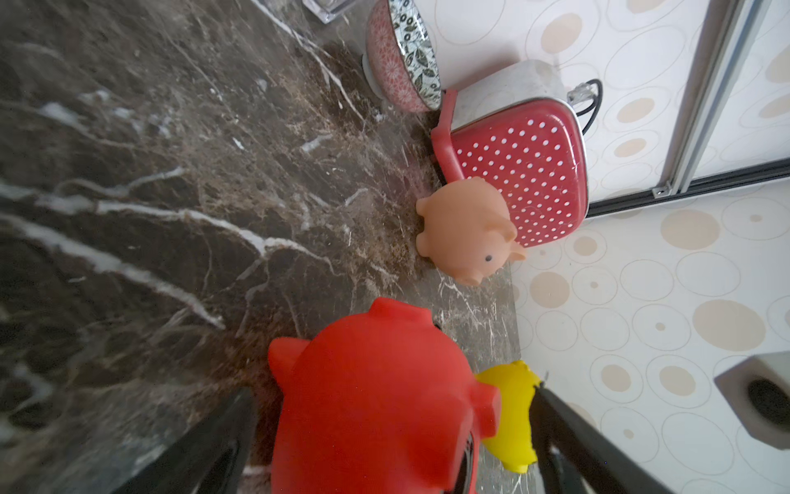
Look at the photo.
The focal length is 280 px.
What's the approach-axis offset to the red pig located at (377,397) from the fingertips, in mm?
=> ~8 mm
